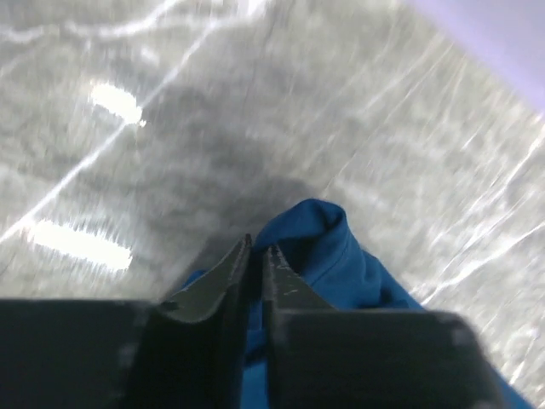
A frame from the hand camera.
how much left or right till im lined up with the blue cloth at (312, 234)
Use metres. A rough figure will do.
0.03 to the right
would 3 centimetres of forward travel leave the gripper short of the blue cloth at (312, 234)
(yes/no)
no
